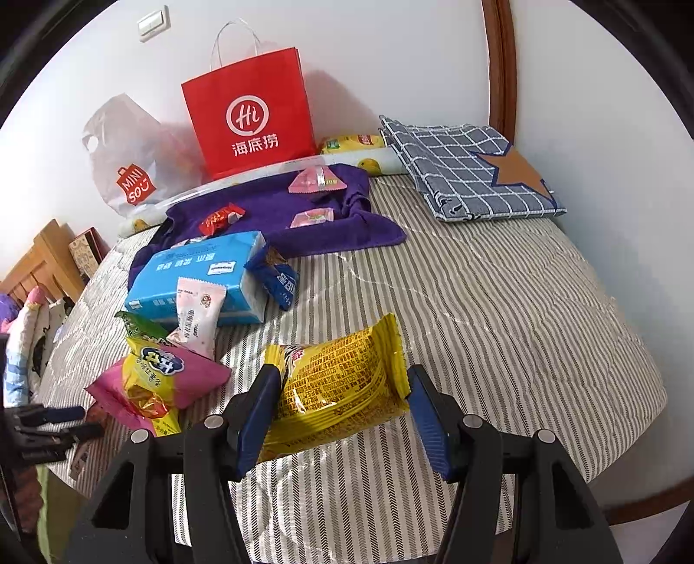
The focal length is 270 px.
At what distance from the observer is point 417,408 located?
9.2cm

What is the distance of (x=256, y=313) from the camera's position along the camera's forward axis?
0.236m

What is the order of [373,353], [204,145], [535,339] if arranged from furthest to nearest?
[204,145] > [535,339] > [373,353]

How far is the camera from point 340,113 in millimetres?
500

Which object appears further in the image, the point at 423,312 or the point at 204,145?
the point at 204,145

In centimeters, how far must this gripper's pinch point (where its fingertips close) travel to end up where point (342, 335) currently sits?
10.1

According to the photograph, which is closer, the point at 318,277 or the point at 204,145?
the point at 318,277

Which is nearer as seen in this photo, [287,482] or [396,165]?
[287,482]

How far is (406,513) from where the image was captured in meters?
0.129

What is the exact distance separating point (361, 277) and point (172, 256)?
211mm

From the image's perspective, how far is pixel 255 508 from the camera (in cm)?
13.7

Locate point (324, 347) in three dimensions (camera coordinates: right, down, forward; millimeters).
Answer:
(-8, 19, 112)

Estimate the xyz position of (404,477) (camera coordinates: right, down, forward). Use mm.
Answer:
(41, 117, 147)

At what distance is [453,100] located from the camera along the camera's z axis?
0.472 meters

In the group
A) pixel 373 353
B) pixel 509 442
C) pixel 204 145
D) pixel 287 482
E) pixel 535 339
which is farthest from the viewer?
pixel 204 145

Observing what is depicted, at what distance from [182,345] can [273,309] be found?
97 millimetres

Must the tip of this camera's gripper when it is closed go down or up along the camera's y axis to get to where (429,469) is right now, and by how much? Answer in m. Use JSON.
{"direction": "down", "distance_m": 0.076}

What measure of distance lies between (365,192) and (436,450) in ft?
1.258

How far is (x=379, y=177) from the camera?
45.6 centimetres

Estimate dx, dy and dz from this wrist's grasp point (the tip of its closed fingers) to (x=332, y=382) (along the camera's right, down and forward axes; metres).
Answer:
(-0.005, -0.005, -0.029)

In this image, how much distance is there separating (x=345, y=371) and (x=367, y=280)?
0.182 metres

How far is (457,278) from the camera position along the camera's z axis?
263 mm

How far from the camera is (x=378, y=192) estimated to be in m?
0.412

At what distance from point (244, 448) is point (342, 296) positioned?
203 millimetres

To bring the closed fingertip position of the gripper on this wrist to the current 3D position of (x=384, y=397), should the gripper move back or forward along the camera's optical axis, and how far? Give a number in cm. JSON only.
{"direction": "back", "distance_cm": 2.9}

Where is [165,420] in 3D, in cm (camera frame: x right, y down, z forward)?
(-14.0, 9.3, 16.1)

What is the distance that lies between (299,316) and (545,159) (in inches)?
23.68
